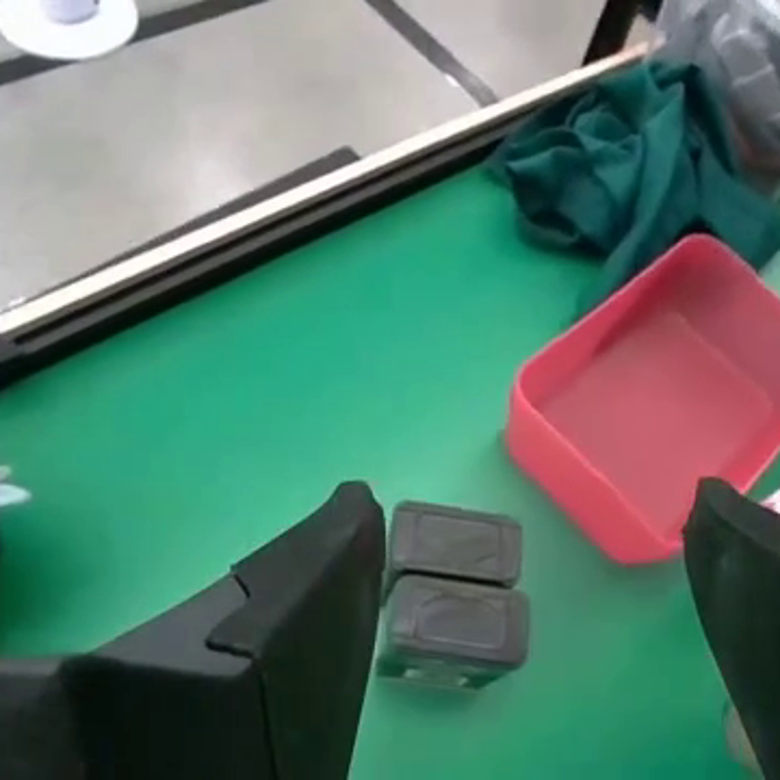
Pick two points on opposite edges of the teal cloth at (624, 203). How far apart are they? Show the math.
Actual size ≈ 15.0 cm
Edges: (551, 244), (731, 144)
Size in the image = √((731 - 551)² + (244 - 144)²) = 206 px
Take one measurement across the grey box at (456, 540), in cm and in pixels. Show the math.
Actual size ≈ 3.0 cm
Edges: (453, 577), (459, 508)
Size in the image = √((459 - 453)² + (577 - 508)²) = 69 px
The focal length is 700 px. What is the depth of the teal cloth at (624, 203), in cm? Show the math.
Depth = focal length × actual size / size in the image = 700 × 15.0 / 206 = 51.0 cm
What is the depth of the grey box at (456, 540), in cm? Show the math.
Depth = focal length × actual size / size in the image = 700 × 3.0 / 69 = 30.4 cm
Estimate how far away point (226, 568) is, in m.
0.361
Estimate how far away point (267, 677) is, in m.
0.060
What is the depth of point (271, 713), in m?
0.061
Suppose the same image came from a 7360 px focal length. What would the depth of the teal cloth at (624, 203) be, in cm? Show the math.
Depth = focal length × actual size / size in the image = 7360 × 15.0 / 206 = 535.9 cm
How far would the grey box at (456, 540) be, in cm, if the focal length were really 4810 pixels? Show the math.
Depth = focal length × actual size / size in the image = 4810 × 3.0 / 69 = 209.1 cm
